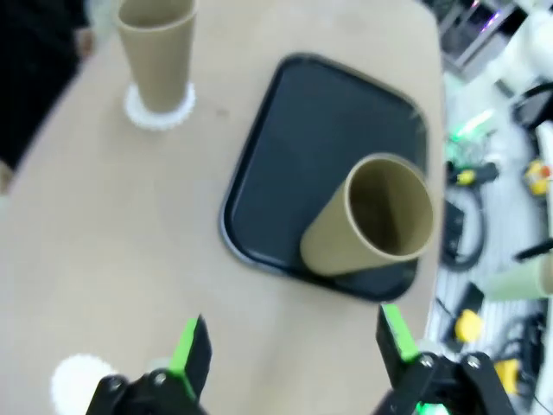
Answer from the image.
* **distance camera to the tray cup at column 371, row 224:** 32.7 cm
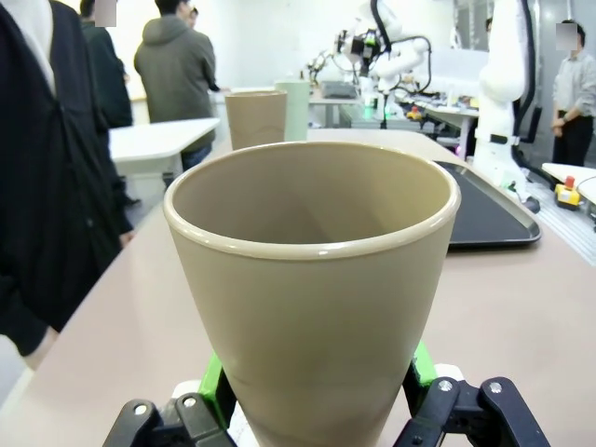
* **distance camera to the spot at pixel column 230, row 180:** 11.7 cm
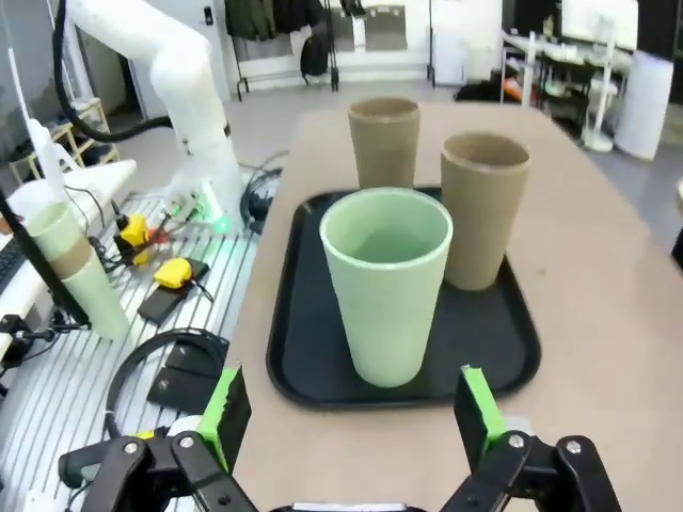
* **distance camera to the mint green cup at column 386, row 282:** 22.9 cm
